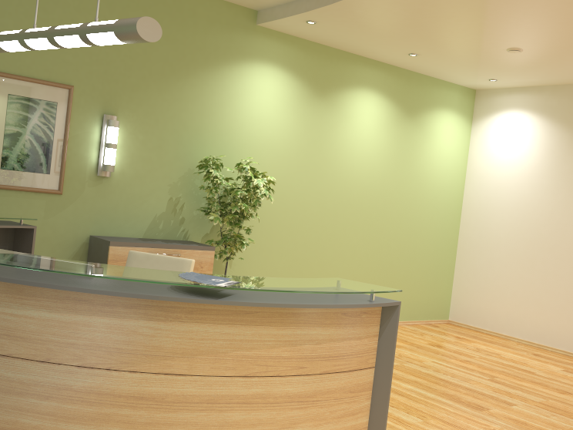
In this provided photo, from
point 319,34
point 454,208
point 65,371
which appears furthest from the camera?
point 454,208

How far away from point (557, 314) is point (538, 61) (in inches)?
124

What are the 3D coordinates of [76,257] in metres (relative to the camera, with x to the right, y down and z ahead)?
(-1.97, 0.40, 6.33)

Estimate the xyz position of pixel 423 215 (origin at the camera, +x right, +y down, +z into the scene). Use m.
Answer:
(1.85, 0.00, 9.34)

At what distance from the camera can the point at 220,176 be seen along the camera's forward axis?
6766 millimetres

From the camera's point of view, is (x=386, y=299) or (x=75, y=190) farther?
(x=75, y=190)

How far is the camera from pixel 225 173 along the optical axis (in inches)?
287

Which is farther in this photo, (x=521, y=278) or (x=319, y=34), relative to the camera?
(x=521, y=278)

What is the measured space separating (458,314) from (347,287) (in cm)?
678

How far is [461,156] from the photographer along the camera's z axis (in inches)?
383

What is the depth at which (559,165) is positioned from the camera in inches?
344

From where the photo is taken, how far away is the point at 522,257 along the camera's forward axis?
9.06 m

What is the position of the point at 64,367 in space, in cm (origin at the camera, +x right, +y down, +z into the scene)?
(-95, 65, 290)

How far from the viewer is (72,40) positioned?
3.71m

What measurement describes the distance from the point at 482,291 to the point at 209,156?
4531 mm

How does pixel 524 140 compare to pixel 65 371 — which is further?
pixel 524 140

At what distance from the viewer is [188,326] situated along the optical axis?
296 cm

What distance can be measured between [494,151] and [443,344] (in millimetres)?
2888

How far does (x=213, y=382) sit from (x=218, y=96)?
459 centimetres

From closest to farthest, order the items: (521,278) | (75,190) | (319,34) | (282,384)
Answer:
(282,384), (75,190), (319,34), (521,278)

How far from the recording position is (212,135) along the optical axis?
713cm

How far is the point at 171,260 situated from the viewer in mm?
4669

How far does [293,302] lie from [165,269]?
1.78 meters
